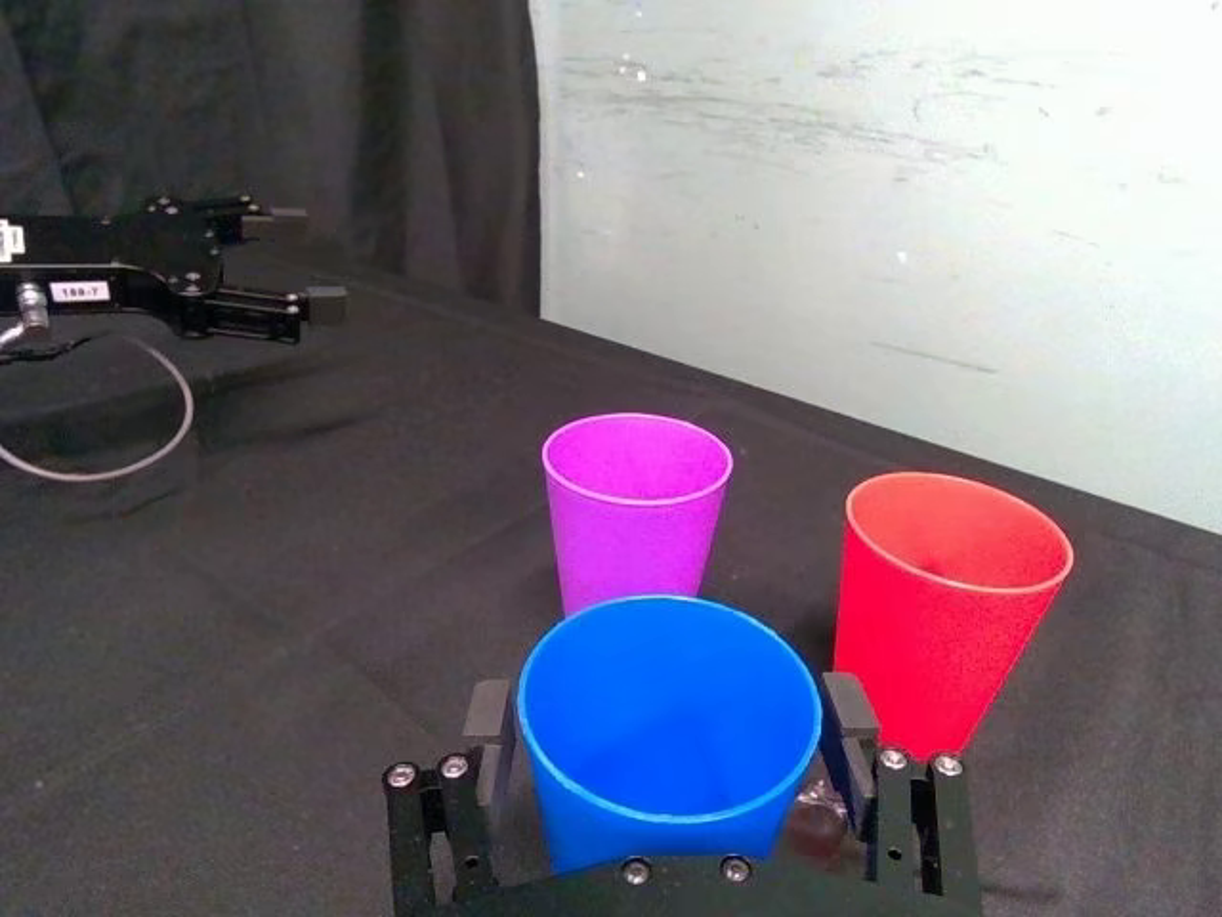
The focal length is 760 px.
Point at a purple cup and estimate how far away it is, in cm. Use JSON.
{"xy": [638, 482], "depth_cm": 29.1}
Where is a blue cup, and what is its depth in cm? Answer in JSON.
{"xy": [669, 715], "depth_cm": 18.7}
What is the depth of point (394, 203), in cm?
87.3
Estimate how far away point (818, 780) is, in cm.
24.0
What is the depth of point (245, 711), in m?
0.25
